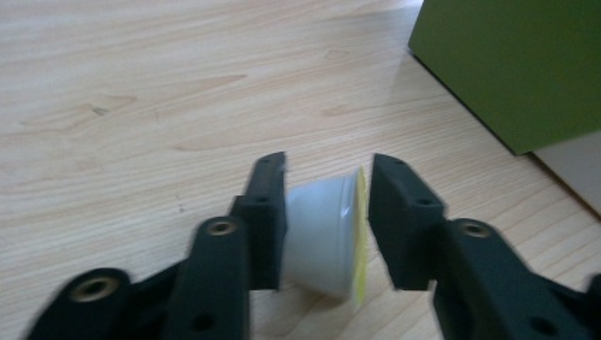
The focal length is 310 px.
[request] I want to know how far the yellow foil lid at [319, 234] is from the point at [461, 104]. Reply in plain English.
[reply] They're about 170 millimeters apart.
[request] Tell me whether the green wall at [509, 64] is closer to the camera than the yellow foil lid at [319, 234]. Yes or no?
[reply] no
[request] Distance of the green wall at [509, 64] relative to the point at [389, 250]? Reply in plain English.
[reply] About 154 millimeters, straight-line.
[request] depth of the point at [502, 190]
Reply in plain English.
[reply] 171 millimeters or so.
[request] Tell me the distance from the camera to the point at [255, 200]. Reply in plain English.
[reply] 80 millimeters, roughly.
